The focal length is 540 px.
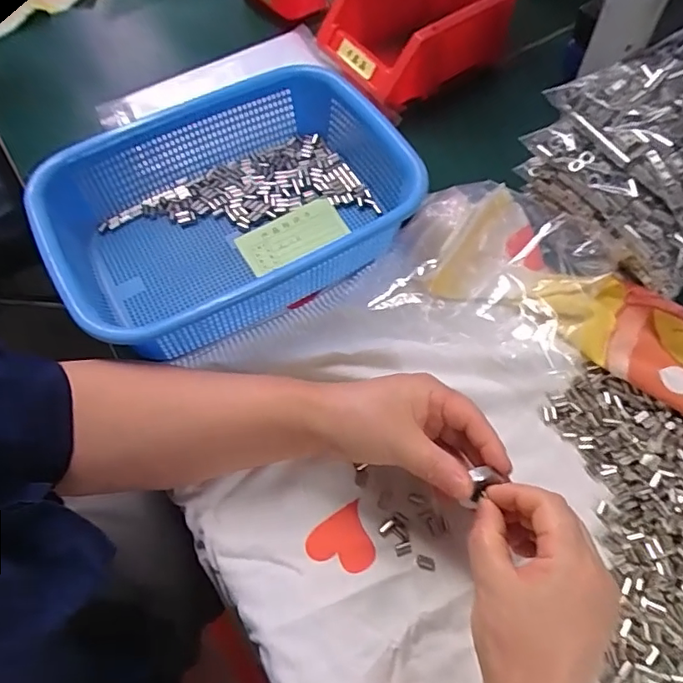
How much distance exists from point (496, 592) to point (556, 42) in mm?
586

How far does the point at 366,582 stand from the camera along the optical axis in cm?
35.5

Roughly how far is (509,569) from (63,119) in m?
0.595

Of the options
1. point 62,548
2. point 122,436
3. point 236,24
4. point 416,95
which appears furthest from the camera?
point 236,24

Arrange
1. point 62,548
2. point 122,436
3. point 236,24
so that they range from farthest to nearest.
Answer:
point 236,24
point 122,436
point 62,548

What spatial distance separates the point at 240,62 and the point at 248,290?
0.375m

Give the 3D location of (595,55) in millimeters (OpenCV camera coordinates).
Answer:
(197, -221, 421)

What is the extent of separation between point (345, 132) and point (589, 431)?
0.335m

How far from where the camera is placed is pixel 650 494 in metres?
0.371

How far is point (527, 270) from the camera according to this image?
447 mm

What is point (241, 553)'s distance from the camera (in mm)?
361

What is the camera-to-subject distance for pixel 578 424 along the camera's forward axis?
0.402m

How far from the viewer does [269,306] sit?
456mm

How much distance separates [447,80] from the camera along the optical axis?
58.2cm

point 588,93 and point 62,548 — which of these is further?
point 588,93

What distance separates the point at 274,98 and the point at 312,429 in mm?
318

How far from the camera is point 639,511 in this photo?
0.370 m

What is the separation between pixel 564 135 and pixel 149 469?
0.380 metres

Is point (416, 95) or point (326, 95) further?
point (416, 95)

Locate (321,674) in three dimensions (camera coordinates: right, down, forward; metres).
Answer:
(-0.012, 0.202, 0.330)

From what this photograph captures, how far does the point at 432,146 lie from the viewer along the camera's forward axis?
2.136 feet

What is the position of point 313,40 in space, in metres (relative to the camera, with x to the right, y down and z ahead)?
(-0.031, -0.335, 0.606)

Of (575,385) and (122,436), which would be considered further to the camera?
(575,385)
